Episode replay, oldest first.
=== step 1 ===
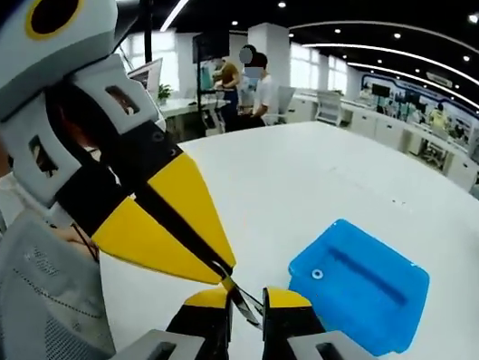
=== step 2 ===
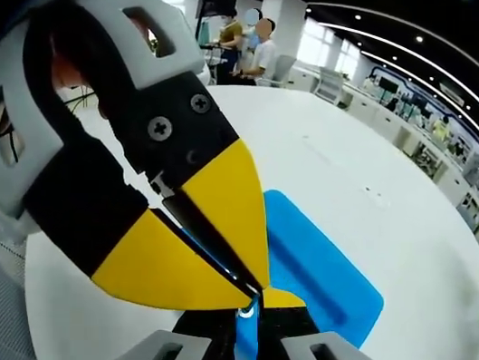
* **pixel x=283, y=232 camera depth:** 20.1 centimetres
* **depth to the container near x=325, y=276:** 16.3 centimetres
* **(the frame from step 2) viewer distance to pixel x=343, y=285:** 14.6 centimetres
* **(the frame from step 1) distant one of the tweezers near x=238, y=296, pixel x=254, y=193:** pixel x=254, y=193
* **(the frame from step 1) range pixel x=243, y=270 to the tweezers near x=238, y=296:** 16.5 centimetres
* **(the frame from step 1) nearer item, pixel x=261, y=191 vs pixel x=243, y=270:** pixel x=243, y=270
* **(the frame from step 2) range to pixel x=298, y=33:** 301.0 centimetres
